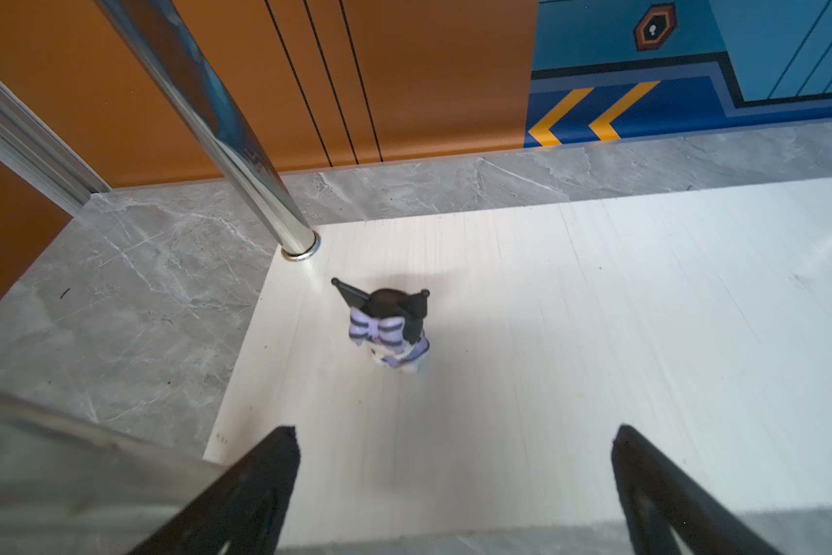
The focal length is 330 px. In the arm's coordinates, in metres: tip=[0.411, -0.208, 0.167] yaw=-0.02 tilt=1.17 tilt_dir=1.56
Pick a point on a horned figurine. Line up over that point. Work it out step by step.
Horned figurine: pixel (389, 325)
Going straight down, the gripper lands at: (463, 488)
Offset right in the picture ~ -0.034 m
Offset up in the picture ~ 0.056 m
Picture right, in the arm's axes = (cos(yaw), sin(yaw)) = (cos(-0.02), sin(-0.02)) = (1.000, -0.020)
Picture up, in the arm's axes = (-sin(yaw), cos(yaw)) = (0.020, 1.000)
Move = offset right * picture right + offset up * picture up = -0.034 * (1.000, -0.020) + 0.056 * (0.020, 1.000) = (-0.033, 0.057) m
Target = tip + move = (0.411, -0.208) + (-0.033, 0.057) = (0.378, -0.151) m
Length of the move = sqrt((-0.033)**2 + 0.057**2) = 0.066 m
Already lined up (within 0.02 m)? 0.066 >= 0.02, so no
